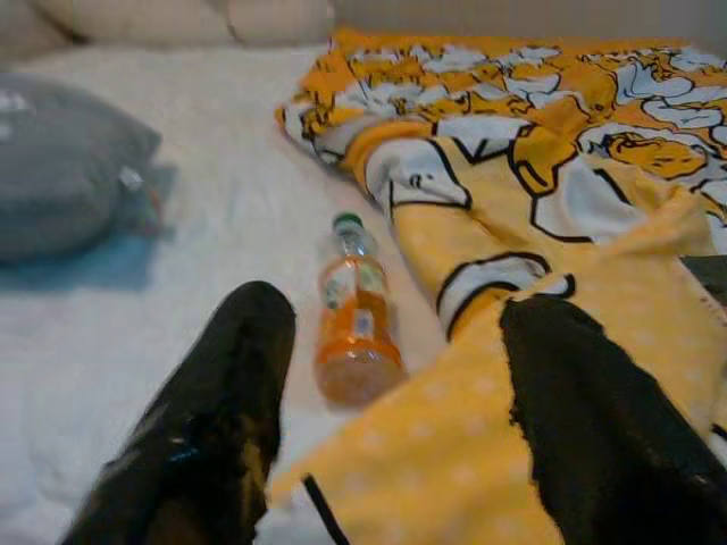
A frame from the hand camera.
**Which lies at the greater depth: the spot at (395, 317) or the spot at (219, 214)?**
the spot at (219, 214)

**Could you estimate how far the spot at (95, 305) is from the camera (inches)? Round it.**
16 in

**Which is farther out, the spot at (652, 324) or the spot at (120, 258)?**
the spot at (120, 258)

